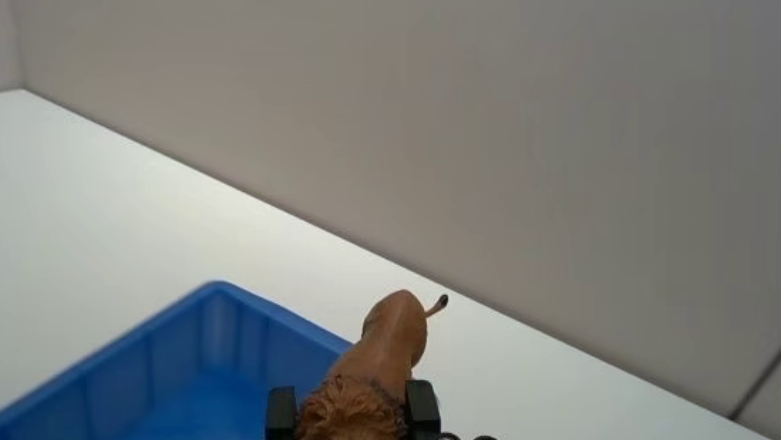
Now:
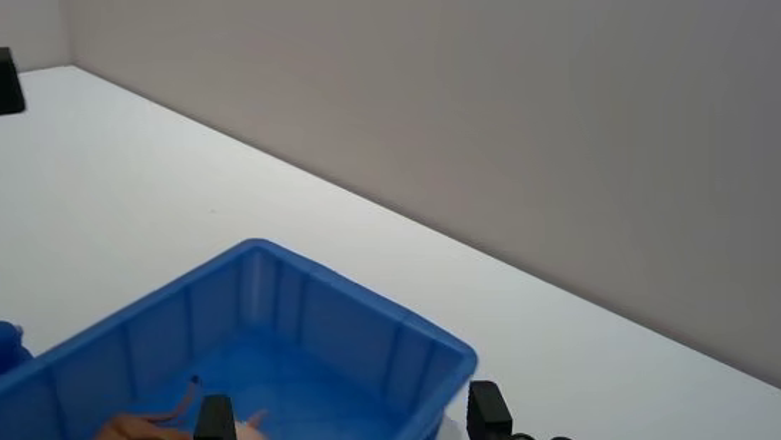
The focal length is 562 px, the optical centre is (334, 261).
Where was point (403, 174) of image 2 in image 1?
[364, 208]
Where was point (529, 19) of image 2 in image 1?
[483, 63]
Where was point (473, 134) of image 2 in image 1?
[431, 171]
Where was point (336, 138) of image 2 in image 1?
[297, 172]
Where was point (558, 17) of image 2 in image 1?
[510, 63]
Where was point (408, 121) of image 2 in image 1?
[368, 157]
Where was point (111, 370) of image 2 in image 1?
[69, 425]
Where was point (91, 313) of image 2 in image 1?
[48, 359]
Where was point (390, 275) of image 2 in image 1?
[352, 311]
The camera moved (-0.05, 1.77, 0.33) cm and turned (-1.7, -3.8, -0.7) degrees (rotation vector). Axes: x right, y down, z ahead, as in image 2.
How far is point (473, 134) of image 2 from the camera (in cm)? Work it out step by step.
Same point in image 1: (431, 171)
Lens distortion: small
With the camera's turn undone = (431, 171) rotated by (1.7, 3.8, 0.7) degrees = (472, 154)
Shift in y = 154 - 134 = 20 px
Pixels from centre = 154 - 261 = -107 px
Depth = (focal length · move down - pixels from centre · move ahead) / shift = (562 · 1.77 - (-107) · 0.33) / 20 = (994.74 - (-35.31)) / 20 = 1030.05 / 20 = 51.5 cm
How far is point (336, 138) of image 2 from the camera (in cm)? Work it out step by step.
Same point in image 1: (297, 172)
Lens distortion: small
With the camera's turn undone = (297, 172) rotated by (1.7, 3.8, 0.7) degrees = (335, 155)
Shift in y = 155 - 138 = 17 px
Pixels from centre = 155 - 261 = -106 px
Depth = (focal length · move down - pixels from centre · move ahead) / shift = (562 · 1.77 - (-106) · 0.33) / 17 = (994.74 - (-34.98)) / 17 = 1029.72 / 17 = 60.6 cm
